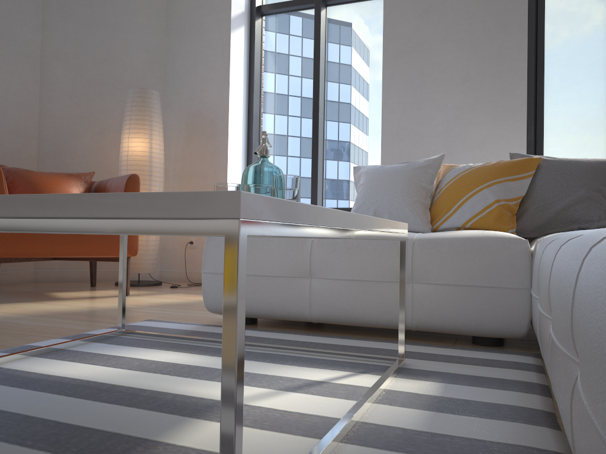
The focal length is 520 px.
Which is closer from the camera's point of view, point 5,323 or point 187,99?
point 5,323

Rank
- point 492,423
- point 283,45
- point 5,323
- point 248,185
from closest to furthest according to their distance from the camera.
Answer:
point 492,423, point 248,185, point 5,323, point 283,45

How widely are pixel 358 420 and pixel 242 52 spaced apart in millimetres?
4076

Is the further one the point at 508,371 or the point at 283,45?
the point at 283,45

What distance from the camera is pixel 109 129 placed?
4.45 metres

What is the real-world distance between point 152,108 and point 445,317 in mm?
3047

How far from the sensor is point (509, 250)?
1.87m

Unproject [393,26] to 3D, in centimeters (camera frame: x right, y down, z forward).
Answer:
(68, -150, 391)

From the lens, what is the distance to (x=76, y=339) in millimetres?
1795

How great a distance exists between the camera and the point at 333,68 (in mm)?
4566

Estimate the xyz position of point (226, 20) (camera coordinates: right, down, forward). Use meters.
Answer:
(-0.64, -1.75, 4.43)

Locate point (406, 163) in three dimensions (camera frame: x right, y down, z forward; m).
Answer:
(0.57, -0.35, 2.87)

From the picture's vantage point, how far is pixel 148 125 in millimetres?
4086

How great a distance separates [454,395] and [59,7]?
4.44 meters

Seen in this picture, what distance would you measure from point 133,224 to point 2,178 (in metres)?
2.72

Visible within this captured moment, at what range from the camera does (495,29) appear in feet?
12.0

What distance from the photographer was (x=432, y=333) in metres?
2.22

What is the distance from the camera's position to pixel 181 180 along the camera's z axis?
4553mm

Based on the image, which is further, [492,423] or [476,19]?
[476,19]

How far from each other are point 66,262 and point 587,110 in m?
4.20

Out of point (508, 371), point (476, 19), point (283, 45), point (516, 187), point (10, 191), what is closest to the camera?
point (508, 371)

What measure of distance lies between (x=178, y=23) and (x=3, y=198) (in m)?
4.29

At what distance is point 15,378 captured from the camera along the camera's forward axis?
1.36 metres
